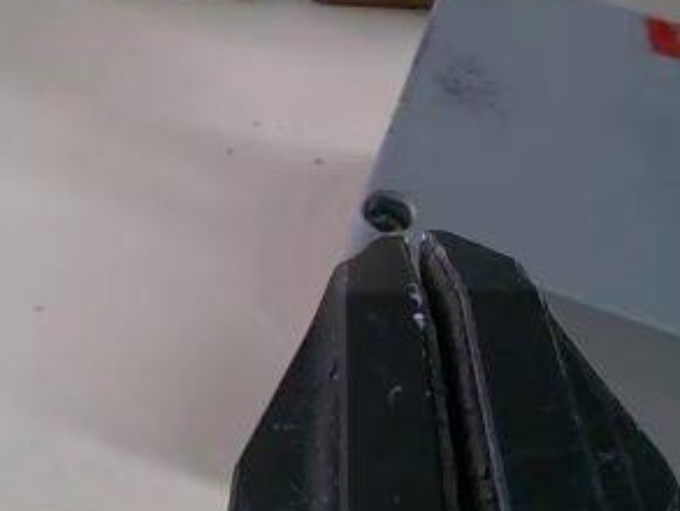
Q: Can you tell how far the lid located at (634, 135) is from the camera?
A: Roughly 14.7 cm
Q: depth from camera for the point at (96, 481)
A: Roughly 16.7 cm
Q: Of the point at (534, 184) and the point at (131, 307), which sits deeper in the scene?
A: The point at (131, 307)
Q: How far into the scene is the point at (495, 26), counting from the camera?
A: Roughly 16.1 cm
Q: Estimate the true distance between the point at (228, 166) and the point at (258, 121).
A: Roughly 1.6 cm
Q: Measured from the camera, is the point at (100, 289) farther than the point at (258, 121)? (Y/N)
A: N
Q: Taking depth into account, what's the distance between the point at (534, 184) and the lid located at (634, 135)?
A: Roughly 2.2 cm
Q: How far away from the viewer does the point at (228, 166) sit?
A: Roughly 21.4 cm
